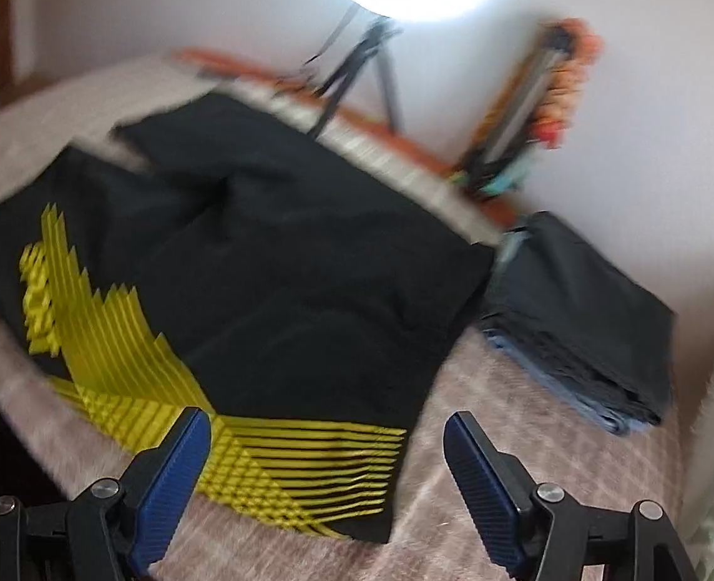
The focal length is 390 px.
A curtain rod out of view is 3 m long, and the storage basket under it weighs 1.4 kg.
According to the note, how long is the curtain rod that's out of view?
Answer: The curtain rod is 3 m long.
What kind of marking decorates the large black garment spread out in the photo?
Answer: Yellow stripes
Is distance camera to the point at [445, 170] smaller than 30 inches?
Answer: Yes.
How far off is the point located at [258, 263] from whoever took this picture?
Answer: 12.7 inches.
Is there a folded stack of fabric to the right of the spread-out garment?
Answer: Yes, there is
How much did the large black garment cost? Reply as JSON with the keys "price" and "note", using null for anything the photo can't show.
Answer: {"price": null, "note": "The photo can't tell what the garment cost."}
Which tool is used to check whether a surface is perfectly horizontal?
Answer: A spirit level
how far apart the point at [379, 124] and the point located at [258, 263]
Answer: 16.6 inches.
